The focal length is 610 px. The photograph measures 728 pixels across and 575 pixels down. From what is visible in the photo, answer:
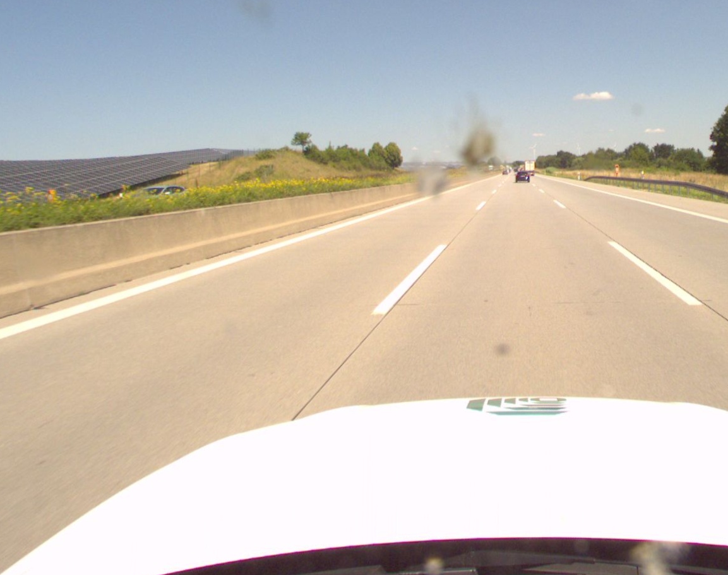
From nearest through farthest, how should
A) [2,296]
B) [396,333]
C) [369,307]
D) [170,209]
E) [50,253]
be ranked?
1. [396,333]
2. [369,307]
3. [2,296]
4. [50,253]
5. [170,209]

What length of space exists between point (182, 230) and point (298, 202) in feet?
18.6

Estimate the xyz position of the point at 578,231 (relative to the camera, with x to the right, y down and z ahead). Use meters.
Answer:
(5.04, -1.19, 13.83)

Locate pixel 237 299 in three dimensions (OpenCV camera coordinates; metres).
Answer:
(-1.42, 0.09, 8.10)

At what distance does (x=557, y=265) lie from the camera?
9.32 metres

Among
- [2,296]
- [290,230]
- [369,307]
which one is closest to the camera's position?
[369,307]

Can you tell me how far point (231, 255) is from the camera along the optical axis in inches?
492

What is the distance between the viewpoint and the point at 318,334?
618 cm

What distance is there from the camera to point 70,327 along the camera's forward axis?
7.22 m

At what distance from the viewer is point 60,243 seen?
901 centimetres

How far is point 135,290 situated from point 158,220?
87.5 inches

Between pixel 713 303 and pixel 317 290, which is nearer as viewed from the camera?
pixel 713 303

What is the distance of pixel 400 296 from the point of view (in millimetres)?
7625

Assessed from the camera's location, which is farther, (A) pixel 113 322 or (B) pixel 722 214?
(B) pixel 722 214

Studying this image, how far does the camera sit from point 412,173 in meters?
39.6

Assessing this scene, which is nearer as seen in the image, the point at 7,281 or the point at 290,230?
the point at 7,281

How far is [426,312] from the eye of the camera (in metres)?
6.71

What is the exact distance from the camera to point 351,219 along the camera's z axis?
2017cm

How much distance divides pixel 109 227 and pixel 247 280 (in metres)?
2.16

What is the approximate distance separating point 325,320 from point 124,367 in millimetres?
1881

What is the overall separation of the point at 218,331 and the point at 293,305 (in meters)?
1.05

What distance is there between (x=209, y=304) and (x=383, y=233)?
792 centimetres

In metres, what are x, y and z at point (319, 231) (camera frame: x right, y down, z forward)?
(-1.03, -1.44, 16.50)
